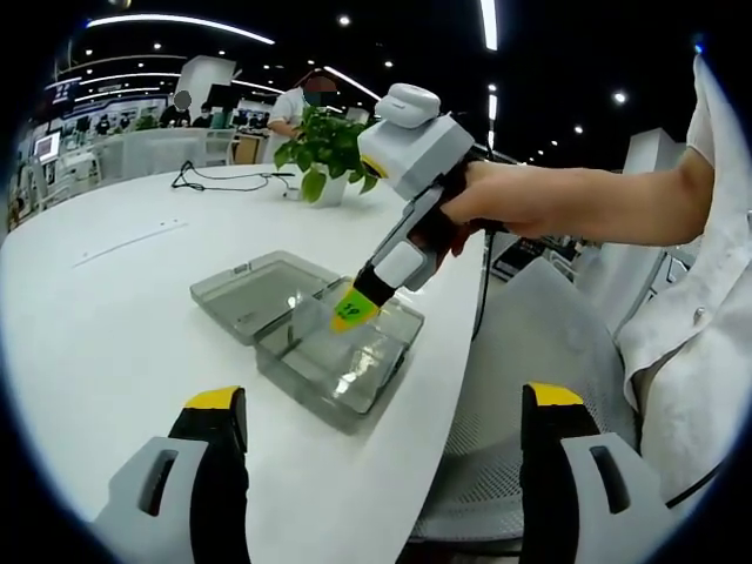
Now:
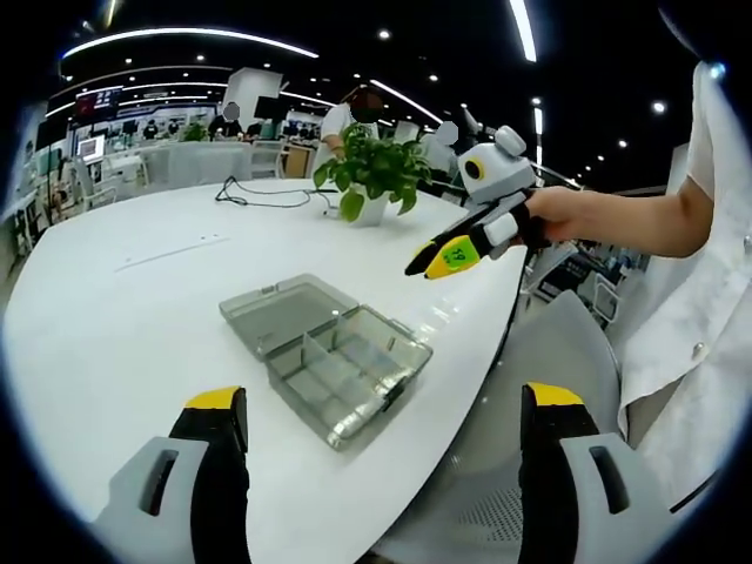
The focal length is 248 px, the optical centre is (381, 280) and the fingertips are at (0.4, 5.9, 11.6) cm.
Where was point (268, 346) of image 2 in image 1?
[253, 326]
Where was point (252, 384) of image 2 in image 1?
[240, 373]
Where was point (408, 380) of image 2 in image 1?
[405, 351]
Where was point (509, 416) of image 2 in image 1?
[499, 384]
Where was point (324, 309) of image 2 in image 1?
[304, 285]
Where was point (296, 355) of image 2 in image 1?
[283, 334]
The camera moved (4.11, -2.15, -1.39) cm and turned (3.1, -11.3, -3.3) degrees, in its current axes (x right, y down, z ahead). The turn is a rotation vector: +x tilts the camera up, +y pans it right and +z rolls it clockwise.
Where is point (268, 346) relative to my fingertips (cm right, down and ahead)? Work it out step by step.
Match in image 1: (253, 326)
Lens distortion: significant, but it mostly cancels in the depth
Corrected for the turn = (253, 326) rotated by (-3.1, 11.3, 3.3) degrees = (306, 330)
Shift in x = 306 − 268 = 38 px
Pixels from centre = 306 − 381 = -75 px
Depth = (focal length × move right − pixels from centre × move ahead) ÷ shift = (248 × 4.11 − (-75) × (-1.39)) ÷ 38 = (1019.28 − 104.25) ÷ 38 = 915.03 ÷ 38 = 24.1 cm
Right of the camera ≈ -12.2 cm
Down from the camera ≈ 7.0 cm
From the fingertips = (right, down, depth) − fingertips = (-12.2, 7.0, 24.1) − (0.4, 5.9, 11.6) = (-12.6, 1.1, 12.5) cm
Between the fingers? no
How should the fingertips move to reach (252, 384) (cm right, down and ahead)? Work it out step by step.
Match in image 1: (240, 373)
Lens distortion: significant, but it mostly cancels in the depth
Corrected for the turn = (240, 373) rotated by (-3.1, 11.3, 3.3) degrees = (292, 373)
Shift in x = 292 − 252 = 40 px
Pixels from centre = 292 − 381 = -89 px
Depth = (focal length × move right − pixels from centre × move ahead) ÷ shift = (248 × 4.11 − (-89) × (-1.39)) ÷ 40 = (1019.28 − 123.71) ÷ 40 = 895.57 ÷ 40 = 22.4 cm
Right of the camera ≈ -13.9 cm
Down from the camera ≈ 11.2 cm
From the fingertips = (right, down, depth) − fingertips = (-13.9, 11.2, 22.4) − (0.4, 5.9, 11.6) = (-14.3, 5.3, 10.8) cm
Between the fingers? no
